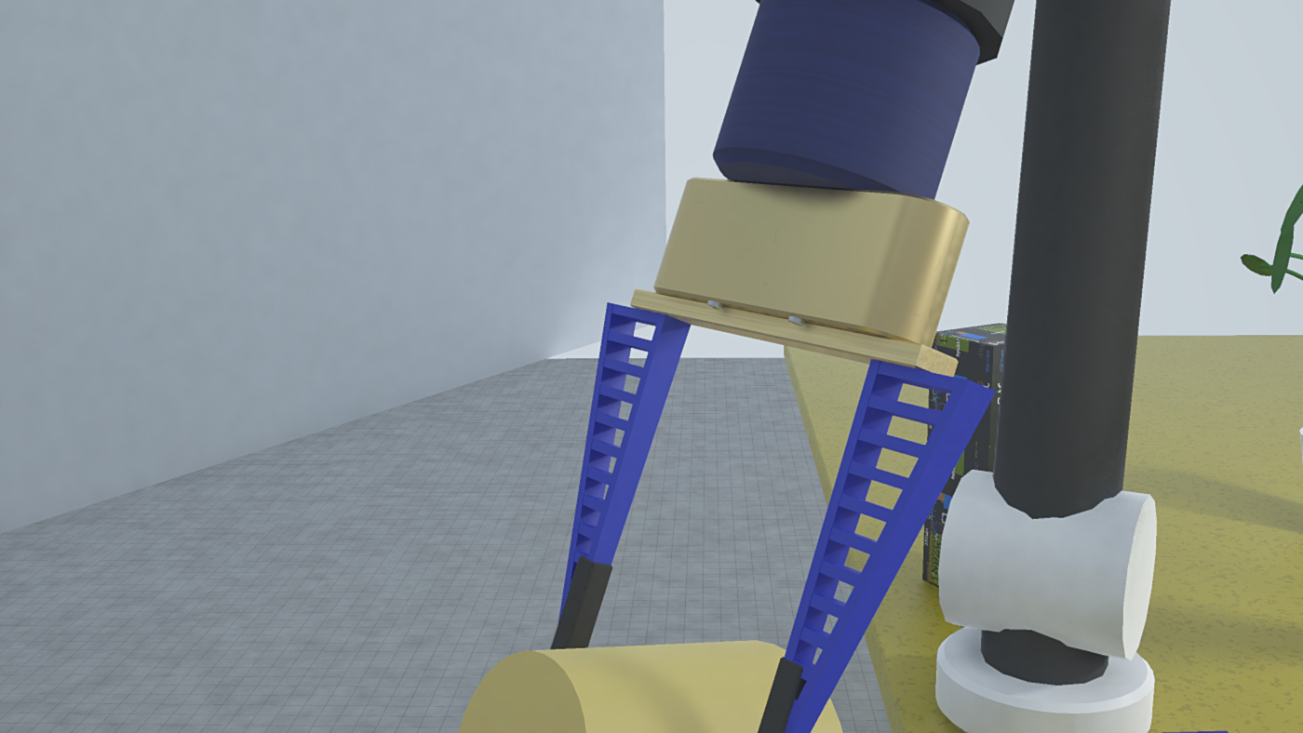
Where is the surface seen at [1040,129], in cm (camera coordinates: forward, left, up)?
(73.5, -22.5, 13.7)

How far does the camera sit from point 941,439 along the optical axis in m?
0.30

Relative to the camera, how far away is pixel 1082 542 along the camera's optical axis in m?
0.72

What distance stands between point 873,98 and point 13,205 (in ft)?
10.63

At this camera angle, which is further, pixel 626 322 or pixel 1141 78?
pixel 1141 78

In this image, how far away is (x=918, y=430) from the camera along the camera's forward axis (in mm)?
1438

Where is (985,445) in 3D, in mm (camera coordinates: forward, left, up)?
(921, -242, -57)

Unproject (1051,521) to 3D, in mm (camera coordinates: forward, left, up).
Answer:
(731, -230, -89)

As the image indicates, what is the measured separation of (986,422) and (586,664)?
0.64 metres

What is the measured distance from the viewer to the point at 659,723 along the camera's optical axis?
32.5 centimetres

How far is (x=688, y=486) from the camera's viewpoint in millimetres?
3475

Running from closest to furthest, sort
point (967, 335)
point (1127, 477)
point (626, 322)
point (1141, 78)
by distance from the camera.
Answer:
point (626, 322) < point (1141, 78) < point (967, 335) < point (1127, 477)

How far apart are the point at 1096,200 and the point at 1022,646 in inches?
10.38

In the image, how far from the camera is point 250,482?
356.2 centimetres

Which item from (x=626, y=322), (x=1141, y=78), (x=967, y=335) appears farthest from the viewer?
(x=967, y=335)

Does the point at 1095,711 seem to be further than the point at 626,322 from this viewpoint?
Yes

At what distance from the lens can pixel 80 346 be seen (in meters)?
3.31

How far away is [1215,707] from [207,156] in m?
3.34

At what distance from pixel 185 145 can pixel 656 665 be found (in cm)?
351.8

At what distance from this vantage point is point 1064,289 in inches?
28.50

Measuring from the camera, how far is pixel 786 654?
320 mm

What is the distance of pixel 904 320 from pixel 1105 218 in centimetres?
45.1

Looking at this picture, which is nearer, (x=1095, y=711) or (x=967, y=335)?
(x=1095, y=711)
